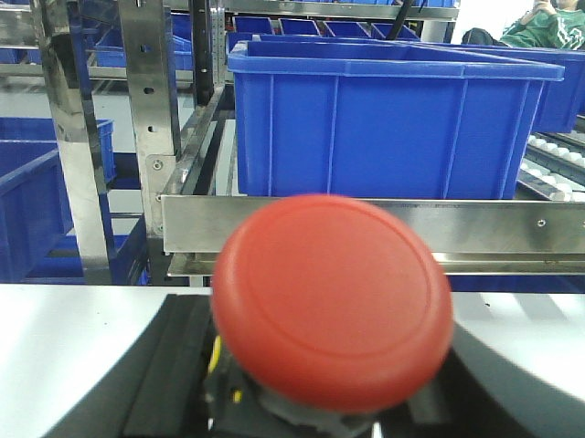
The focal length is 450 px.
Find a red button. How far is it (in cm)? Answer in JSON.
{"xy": [335, 302], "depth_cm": 7.8}
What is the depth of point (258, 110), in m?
0.47
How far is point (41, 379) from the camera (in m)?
0.48
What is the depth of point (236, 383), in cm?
8.5
